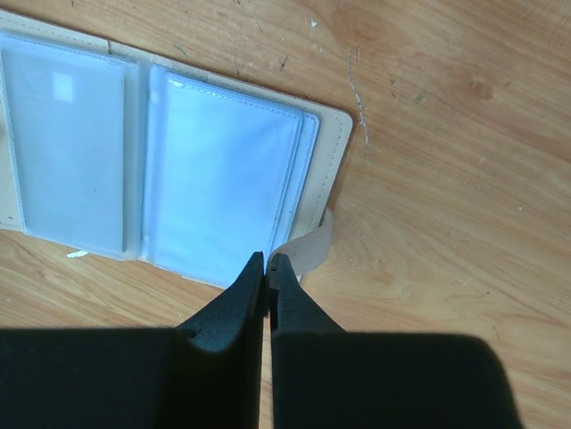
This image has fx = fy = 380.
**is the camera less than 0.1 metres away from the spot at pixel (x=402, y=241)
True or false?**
False

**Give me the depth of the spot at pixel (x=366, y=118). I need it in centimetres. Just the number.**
14.7

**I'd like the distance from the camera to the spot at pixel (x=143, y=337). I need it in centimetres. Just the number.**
3.3

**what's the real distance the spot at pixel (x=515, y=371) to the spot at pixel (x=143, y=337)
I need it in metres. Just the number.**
0.217

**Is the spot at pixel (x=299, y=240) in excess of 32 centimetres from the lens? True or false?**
False

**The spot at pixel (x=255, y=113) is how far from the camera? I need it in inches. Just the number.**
6.1

